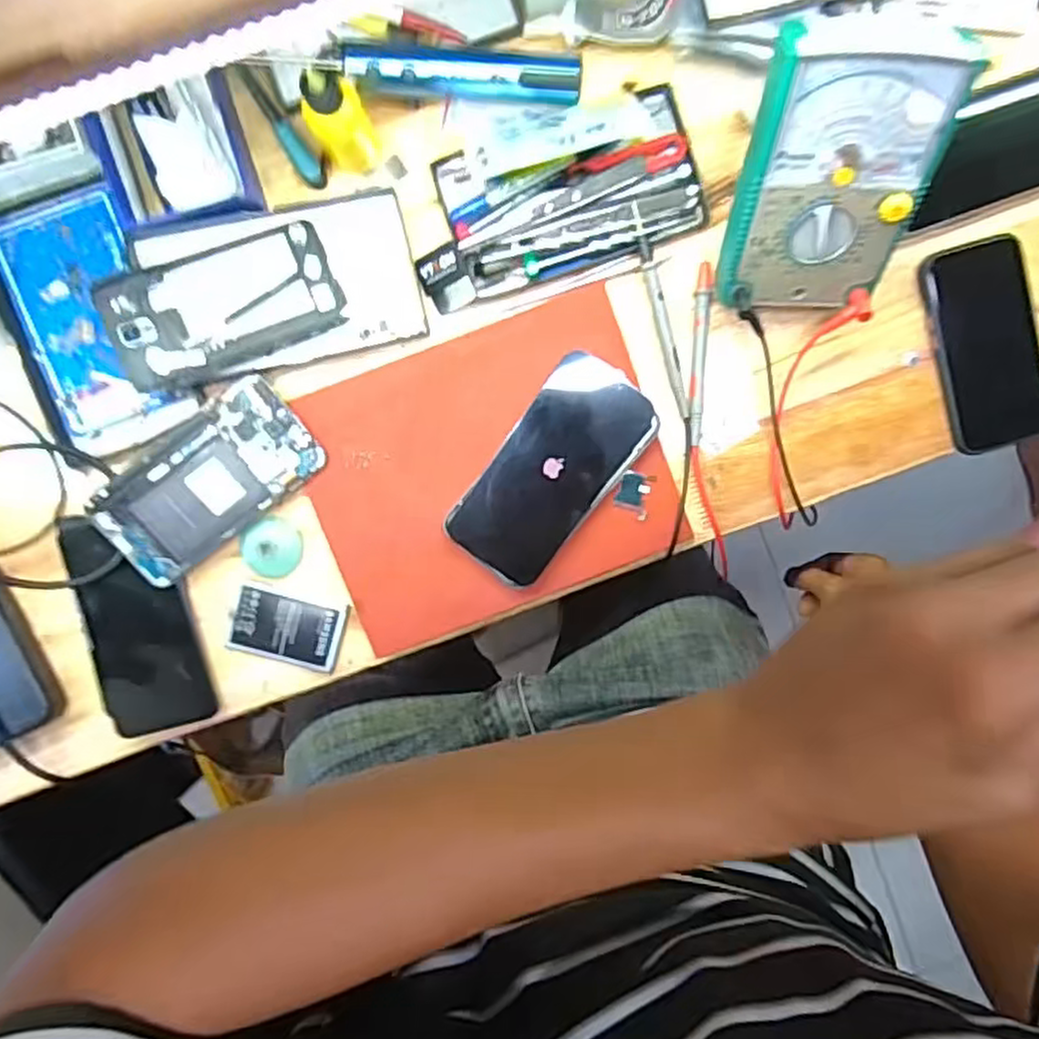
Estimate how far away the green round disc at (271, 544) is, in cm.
52.4
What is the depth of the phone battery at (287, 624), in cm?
53.0
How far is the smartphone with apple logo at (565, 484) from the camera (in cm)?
51.6
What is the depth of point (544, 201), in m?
0.490
